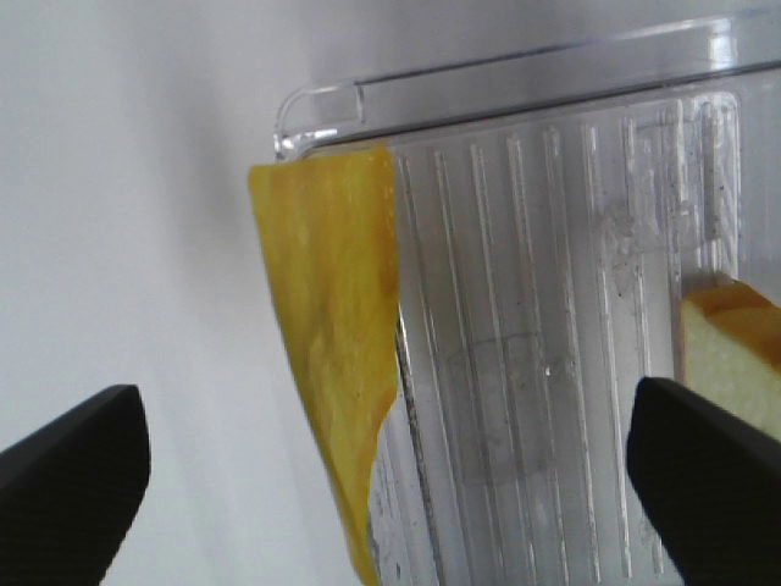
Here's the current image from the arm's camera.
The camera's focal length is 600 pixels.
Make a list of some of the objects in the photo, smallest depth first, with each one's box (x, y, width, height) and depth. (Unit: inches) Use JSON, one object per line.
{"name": "bread slice", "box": [681, 282, 100, 159], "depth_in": 6.6}
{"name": "clear plastic container", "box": [276, 9, 505, 577], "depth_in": 7.4}

